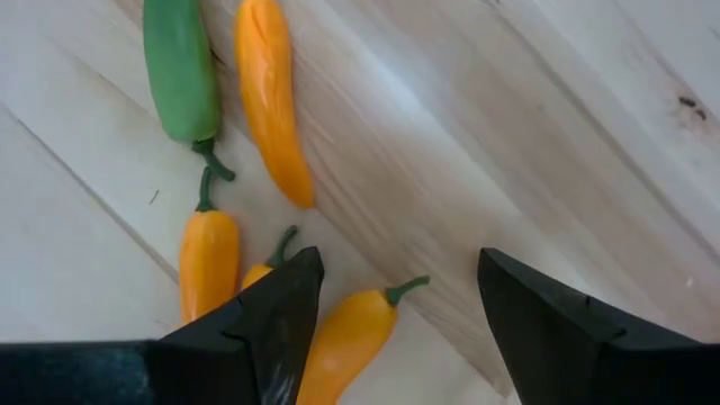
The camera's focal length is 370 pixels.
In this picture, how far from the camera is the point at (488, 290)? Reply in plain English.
3.8 in.
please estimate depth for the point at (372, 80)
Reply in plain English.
3.9 in or so.
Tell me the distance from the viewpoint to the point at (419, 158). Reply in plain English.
4.0 in or so.
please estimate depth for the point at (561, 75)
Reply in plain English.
About 3.9 in from the camera.
